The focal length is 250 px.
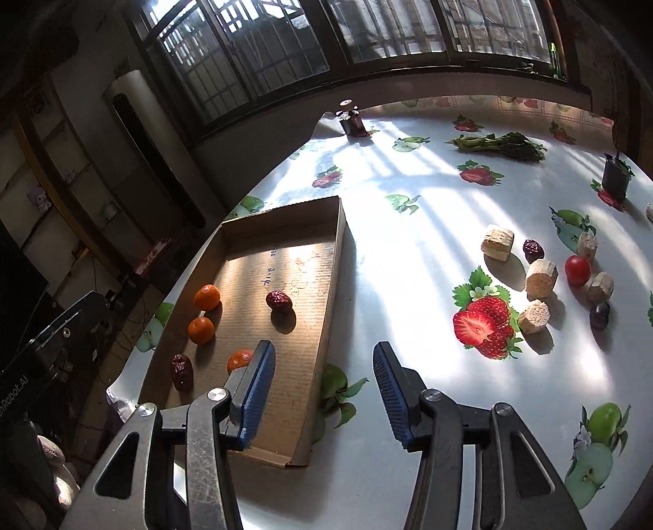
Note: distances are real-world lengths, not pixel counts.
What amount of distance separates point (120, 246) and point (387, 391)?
81.20 inches

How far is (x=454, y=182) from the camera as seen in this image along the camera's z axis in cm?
31.1

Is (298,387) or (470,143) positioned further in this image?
(470,143)

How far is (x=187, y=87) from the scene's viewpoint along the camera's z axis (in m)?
1.37

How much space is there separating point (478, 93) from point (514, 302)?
1210 mm

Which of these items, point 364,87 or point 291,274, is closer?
point 291,274

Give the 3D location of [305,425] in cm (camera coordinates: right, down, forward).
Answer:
(-1.2, 9.9, 15.3)

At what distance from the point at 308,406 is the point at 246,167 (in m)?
1.88

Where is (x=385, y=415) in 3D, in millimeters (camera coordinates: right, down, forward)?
(47, 100, 165)

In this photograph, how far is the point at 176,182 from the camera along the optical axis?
1.50m

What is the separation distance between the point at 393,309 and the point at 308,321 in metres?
0.08

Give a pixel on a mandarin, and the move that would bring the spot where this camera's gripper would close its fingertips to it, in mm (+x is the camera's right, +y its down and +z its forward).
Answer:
[238, 360], offset (-76, 34, 77)

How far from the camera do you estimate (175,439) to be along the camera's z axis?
58 mm

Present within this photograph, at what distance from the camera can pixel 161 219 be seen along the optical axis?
5.337 ft

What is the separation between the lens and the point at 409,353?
0.19 m

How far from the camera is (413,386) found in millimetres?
82

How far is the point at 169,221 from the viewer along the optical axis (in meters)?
1.68

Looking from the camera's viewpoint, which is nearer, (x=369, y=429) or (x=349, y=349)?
(x=369, y=429)
